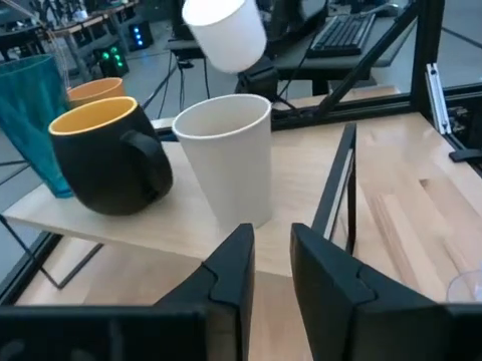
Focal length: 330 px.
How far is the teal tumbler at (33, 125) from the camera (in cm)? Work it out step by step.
True span ≈ 7.8 cm
Edges: (12, 143), (66, 98)
Apparent span = √((66 − 12)² + (143 − 98)²) = 70 px
Depth = focal length × true span / apparent span = 330 × 7.8 / 70 = 36.8 cm
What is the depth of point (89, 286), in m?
0.48
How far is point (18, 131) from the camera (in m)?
0.36
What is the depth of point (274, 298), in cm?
41.3
